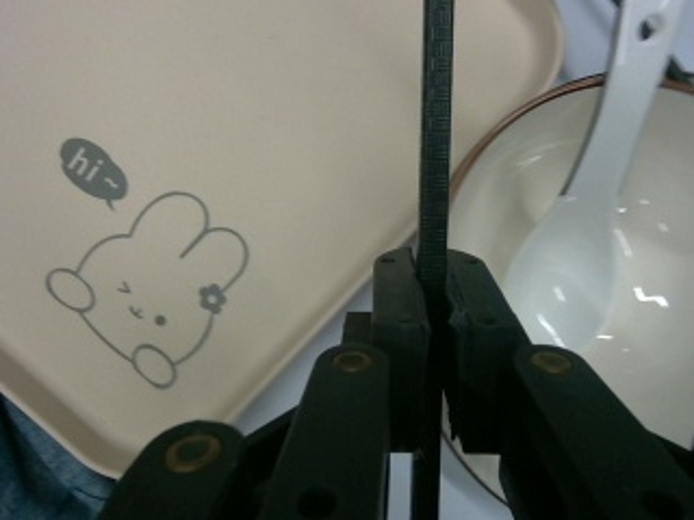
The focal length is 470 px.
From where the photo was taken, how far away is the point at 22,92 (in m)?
0.205

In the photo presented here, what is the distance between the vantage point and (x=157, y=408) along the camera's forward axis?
0.675 ft

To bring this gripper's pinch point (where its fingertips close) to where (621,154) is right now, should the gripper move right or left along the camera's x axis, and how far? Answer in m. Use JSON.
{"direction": "right", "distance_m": 0.064}

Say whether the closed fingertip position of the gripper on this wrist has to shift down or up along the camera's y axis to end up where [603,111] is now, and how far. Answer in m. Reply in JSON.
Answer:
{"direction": "up", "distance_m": 0.048}

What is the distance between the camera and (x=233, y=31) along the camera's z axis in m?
0.200

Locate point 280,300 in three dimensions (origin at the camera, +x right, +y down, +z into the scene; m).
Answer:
(-0.027, 0.017, 0.202)

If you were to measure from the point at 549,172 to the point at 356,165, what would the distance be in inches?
3.10

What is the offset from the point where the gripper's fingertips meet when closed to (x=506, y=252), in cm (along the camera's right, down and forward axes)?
(4.0, -0.9, 5.6)

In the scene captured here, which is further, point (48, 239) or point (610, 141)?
point (48, 239)

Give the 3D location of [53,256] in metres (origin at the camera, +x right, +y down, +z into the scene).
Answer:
(-0.122, -0.001, 0.206)

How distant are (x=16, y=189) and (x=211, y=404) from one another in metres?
0.121

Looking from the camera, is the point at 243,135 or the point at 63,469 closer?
the point at 243,135

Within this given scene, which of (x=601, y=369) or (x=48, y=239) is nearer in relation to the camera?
(x=601, y=369)

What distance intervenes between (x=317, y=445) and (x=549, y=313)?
0.141m

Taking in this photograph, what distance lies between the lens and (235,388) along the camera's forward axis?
0.203 m

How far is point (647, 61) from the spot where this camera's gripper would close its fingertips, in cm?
8.5

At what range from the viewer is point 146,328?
20.5 centimetres

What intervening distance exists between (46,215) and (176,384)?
0.292 ft

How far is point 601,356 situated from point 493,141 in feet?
0.336

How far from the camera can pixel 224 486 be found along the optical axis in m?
0.053

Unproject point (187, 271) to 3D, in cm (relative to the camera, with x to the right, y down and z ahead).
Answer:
(-6.6, 0.5, 20.4)

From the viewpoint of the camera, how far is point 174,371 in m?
0.205

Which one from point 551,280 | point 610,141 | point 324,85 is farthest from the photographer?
point 324,85

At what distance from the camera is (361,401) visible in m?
0.061

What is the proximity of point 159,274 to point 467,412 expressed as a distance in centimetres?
16.3

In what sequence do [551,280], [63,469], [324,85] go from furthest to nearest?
[63,469] → [324,85] → [551,280]

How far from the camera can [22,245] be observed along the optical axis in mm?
207
